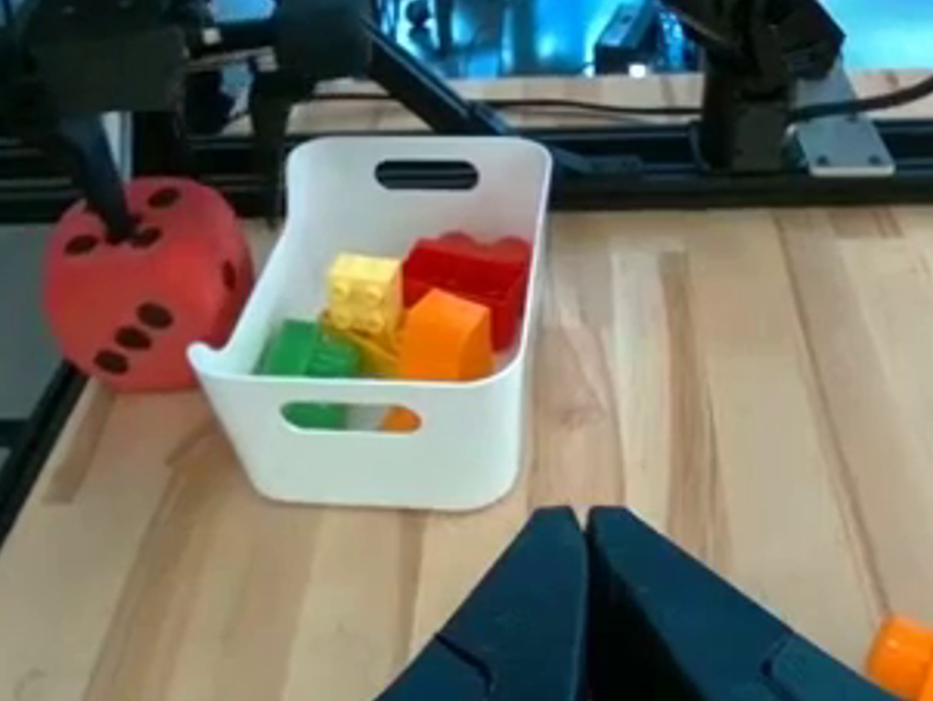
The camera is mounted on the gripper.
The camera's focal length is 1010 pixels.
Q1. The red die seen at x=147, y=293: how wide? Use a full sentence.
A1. To grasp the red die seen at x=147, y=293, the gripper must open about 98 mm.

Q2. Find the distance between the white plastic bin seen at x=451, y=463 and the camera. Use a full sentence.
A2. Looking through the camera, the white plastic bin seen at x=451, y=463 is about 418 mm away.

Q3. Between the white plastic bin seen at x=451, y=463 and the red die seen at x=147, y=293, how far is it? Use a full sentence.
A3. The red die seen at x=147, y=293 and the white plastic bin seen at x=451, y=463 are 175 mm apart.

